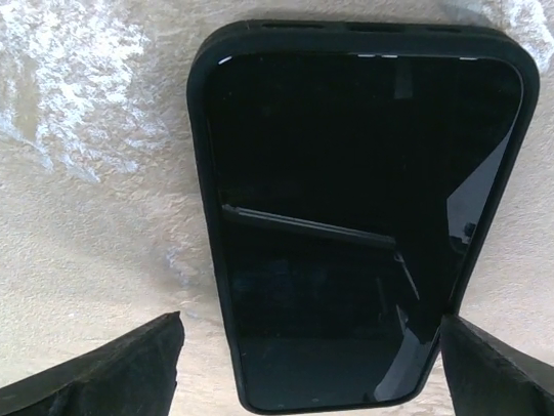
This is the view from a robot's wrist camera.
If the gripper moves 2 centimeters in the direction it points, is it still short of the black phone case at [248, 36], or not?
No
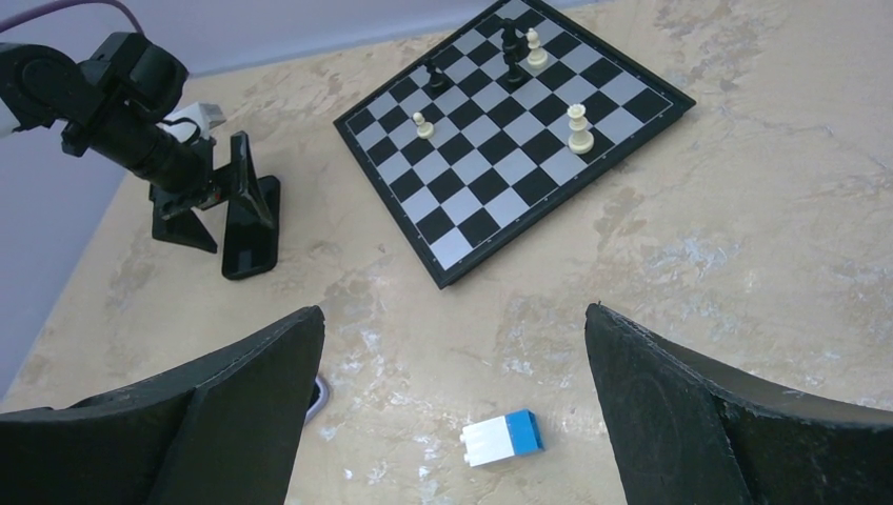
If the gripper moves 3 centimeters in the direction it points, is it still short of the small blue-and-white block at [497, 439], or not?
Yes
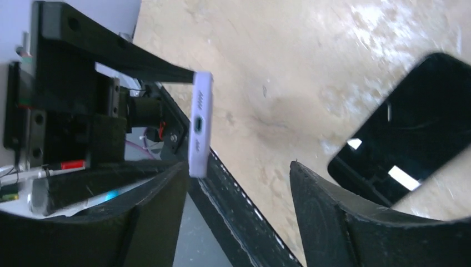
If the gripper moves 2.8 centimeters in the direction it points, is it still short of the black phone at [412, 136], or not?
Yes
